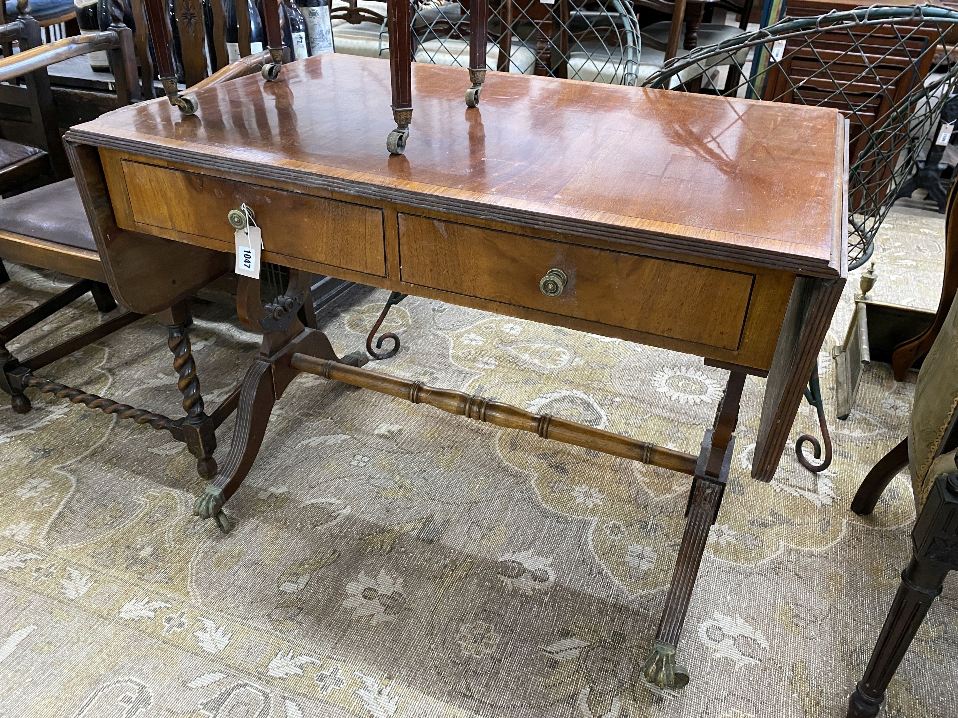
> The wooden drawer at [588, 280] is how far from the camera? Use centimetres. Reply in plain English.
Along the camera's viewing axis, the wooden drawer at [588, 280] is 102.9 centimetres out.
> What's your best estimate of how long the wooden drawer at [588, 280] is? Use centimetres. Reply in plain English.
The longest side of the wooden drawer at [588, 280] is approximately 38.7 centimetres.
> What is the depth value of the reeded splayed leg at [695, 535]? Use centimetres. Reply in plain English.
The reeded splayed leg at [695, 535] has a depth from the camera of 128.5 centimetres.
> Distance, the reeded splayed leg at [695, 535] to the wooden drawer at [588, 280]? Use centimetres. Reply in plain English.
The vector from the reeded splayed leg at [695, 535] to the wooden drawer at [588, 280] has a length of 45.2 centimetres.
